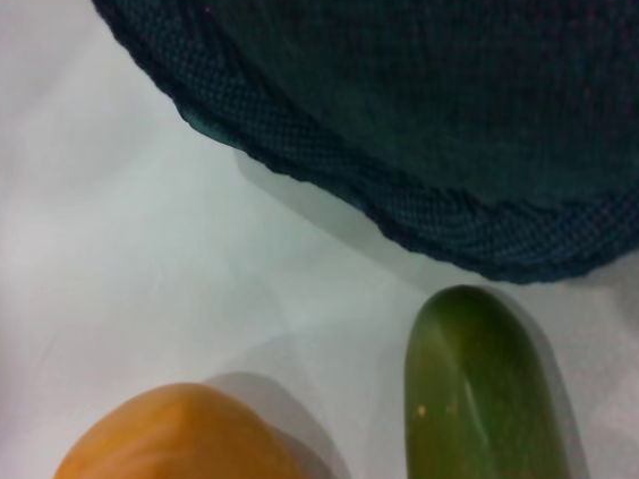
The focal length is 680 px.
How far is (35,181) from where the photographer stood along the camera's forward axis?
0.961ft

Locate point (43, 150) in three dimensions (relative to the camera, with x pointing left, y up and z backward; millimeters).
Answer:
(117, 38, -294)

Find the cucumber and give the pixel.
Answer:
(484,411)

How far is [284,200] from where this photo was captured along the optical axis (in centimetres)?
24.0

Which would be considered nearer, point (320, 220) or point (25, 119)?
point (320, 220)

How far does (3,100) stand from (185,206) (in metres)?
0.12

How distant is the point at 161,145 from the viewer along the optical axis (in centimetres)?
26.8

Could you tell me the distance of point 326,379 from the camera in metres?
0.22

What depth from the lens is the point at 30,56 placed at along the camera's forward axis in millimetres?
307

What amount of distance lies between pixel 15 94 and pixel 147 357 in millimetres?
141

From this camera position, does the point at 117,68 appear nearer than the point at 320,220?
No

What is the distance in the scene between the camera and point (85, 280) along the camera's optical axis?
0.27 meters

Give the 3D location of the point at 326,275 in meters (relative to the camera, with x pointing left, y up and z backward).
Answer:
(-0.002, -0.012, -0.228)

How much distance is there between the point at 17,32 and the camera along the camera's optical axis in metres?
0.31

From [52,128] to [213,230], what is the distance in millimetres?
97

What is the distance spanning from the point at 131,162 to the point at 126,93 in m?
0.03

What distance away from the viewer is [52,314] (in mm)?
274
